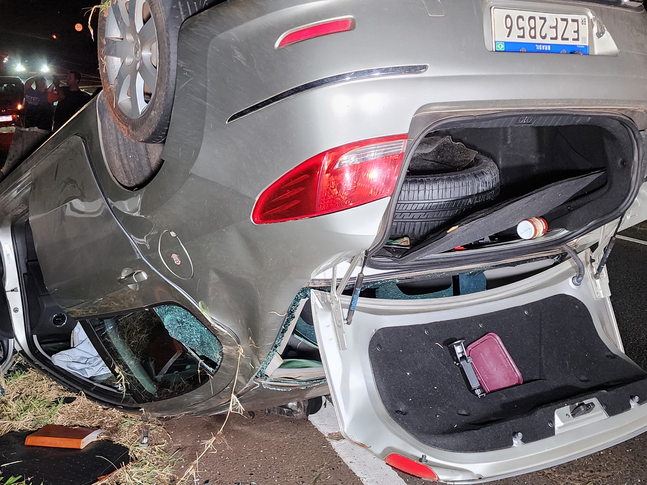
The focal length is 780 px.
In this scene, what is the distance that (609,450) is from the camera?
3.51 m

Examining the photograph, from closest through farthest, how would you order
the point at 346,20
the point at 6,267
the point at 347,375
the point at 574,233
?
1. the point at 346,20
2. the point at 347,375
3. the point at 574,233
4. the point at 6,267

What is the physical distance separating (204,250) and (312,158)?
569 mm

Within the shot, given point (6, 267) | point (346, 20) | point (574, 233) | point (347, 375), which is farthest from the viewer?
point (6, 267)

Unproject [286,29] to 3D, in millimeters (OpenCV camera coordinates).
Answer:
(-101, -577, 2075)

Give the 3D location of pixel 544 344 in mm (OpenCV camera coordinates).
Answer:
(852, 390, 2984)

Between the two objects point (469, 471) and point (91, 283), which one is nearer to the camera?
point (469, 471)

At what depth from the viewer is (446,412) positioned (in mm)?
2623

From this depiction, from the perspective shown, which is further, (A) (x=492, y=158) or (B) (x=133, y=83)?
(A) (x=492, y=158)

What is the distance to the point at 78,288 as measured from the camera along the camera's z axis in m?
3.25

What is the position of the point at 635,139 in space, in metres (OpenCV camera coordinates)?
(1.10, -0.36, 2.69)

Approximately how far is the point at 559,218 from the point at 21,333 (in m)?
2.34

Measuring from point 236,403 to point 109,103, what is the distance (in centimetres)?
116

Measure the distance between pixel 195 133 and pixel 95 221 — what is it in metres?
0.86

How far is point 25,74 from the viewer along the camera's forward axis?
2339cm

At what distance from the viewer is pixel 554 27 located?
230 cm

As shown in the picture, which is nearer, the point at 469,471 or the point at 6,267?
the point at 469,471

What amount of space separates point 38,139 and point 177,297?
1.96 metres

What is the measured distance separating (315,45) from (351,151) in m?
0.29

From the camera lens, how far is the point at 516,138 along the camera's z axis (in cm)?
329

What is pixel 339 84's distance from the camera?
200 cm

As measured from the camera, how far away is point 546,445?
2.42 metres

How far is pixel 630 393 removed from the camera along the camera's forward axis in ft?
8.83
